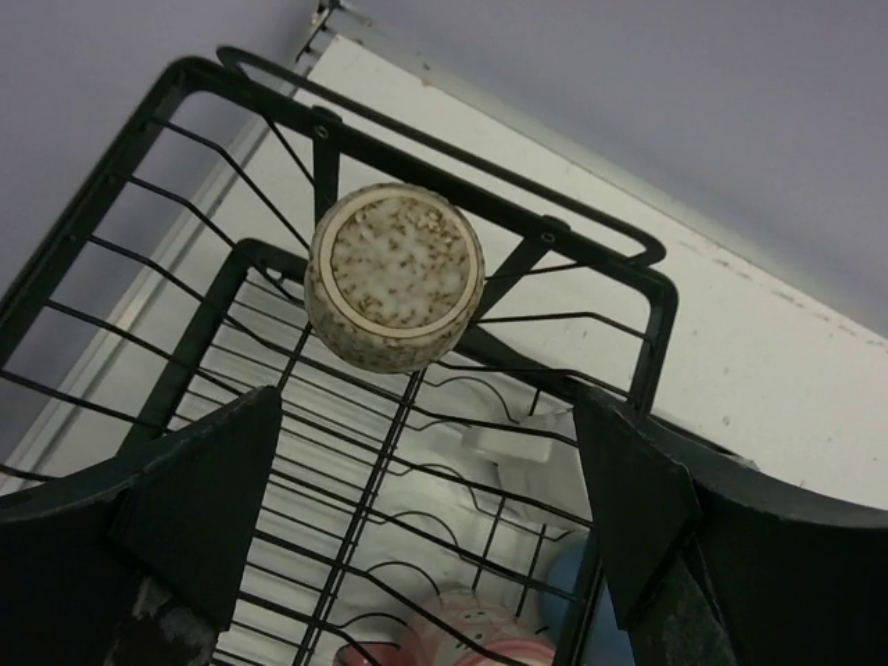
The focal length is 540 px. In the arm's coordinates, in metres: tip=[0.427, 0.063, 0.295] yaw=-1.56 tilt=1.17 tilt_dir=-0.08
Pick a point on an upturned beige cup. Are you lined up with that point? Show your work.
Upturned beige cup: pixel (397, 276)
Spot straight below the gripper: (358, 482)
Gap right in the picture ≈ -0.003 m
Gap up in the picture ≈ 0.061 m
Picture right, in the arm's axes = (cos(yaw), sin(yaw)) = (cos(-1.56), sin(-1.56)) = (0.011, -1.000)
Picture up, in the arm's axes = (-sin(yaw), cos(yaw)) = (1.000, 0.011)
Move = gap right × picture right + gap up × picture up = -0.003 × (0.011, -1.000) + 0.061 × (1.000, 0.011) = (0.061, 0.004) m
Goal = tip + move = (0.427, 0.063) + (0.061, 0.004) = (0.488, 0.067) m
Length of the move = √(0.061² + 0.004²) = 0.061 m
Lined up (within 0.02 m)? 0.061 ≥ 0.02, so no
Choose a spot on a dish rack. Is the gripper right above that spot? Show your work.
Dish rack: pixel (655, 326)
Spot straight below the gripper: (358, 482)
Gap right in the picture ≈ 0.093 m
Gap up in the picture ≈ 0.044 m
Picture right, in the arm's axes = (cos(yaw), sin(yaw)) = (cos(-1.56), sin(-1.56)) = (0.011, -1.000)
Picture up, in the arm's axes = (-sin(yaw), cos(yaw)) = (1.000, 0.011)
Move = gap right × picture right + gap up × picture up = 0.093 × (0.011, -1.000) + 0.044 × (1.000, 0.011) = (0.045, -0.093) m
Goal = tip + move = (0.427, 0.063) + (0.045, -0.093) = (0.472, -0.030) m
Length of the move = √(0.045² + (-0.093)²) = 0.103 m
Lined up (within 0.02 m)? 0.103 ≥ 0.02, so no
